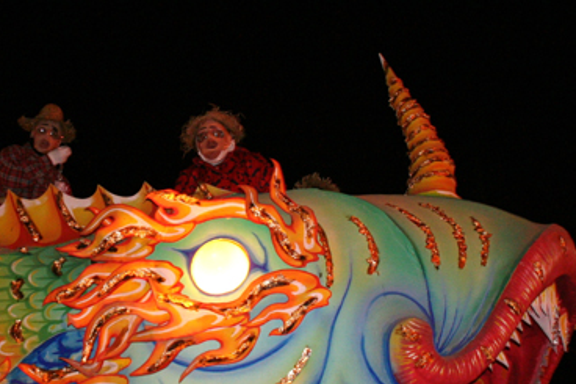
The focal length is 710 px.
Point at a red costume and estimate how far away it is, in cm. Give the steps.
Pixel: (227, 173)
Endpoints: (177, 179), (274, 168)
Size in pixels = √((274 − 177)² + (179 − 168)²) = 98 px
True size ≈ 65.6 cm
Depth = focal length × true size / size in pixels = 710 × 65.6 / 98 = 475.3 cm
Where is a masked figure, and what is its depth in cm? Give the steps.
Pixel: (219, 155)
Endpoints: (183, 127), (266, 188)
Size in pixels = √((266 − 183)² + (188 − 127)²) = 103 px
True size ≈ 69.6 cm
Depth = focal length × true size / size in pixels = 710 × 69.6 / 103 = 479.8 cm
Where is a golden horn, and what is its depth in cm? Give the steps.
Pixel: (420, 143)
Endpoints: (379, 54), (442, 195)
Size in pixels = √((442 − 379)² + (195 − 54)²) = 154 px
True size ≈ 108.6 cm
Depth = focal length × true size / size in pixels = 710 × 108.6 / 154 = 500.7 cm
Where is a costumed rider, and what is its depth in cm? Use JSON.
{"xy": [35, 157], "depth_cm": 483.8}
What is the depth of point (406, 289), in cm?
348.0
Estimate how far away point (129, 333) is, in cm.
307.6
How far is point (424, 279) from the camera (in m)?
3.556
